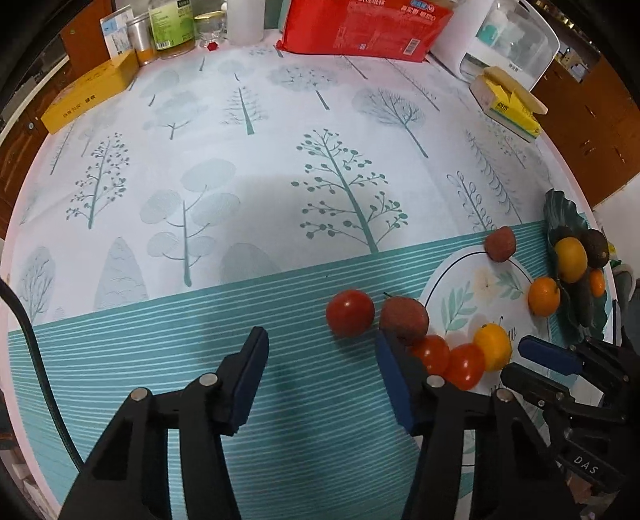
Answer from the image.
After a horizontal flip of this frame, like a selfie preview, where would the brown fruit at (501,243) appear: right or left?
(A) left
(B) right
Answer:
(A) left
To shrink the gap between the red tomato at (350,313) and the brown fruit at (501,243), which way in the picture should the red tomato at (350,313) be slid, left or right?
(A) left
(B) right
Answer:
(B) right
